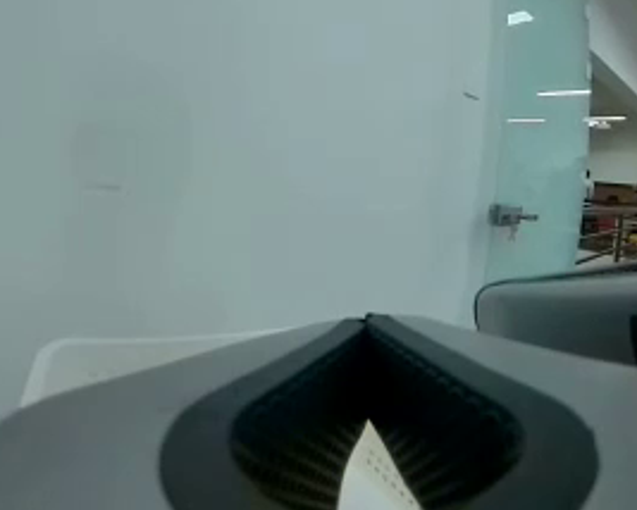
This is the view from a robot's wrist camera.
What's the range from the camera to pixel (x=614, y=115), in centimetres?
Pixel (x=614, y=115) sits about 299.5 centimetres away.
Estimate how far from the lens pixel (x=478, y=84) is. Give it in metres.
1.097 metres from the camera.
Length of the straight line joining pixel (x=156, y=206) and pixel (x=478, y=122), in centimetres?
Estimated: 106.7 centimetres.
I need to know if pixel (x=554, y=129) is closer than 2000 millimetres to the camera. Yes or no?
yes
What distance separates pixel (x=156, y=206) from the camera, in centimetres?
That's 72.7 centimetres.
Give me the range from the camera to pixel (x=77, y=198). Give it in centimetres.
Looks like 64.8 centimetres.
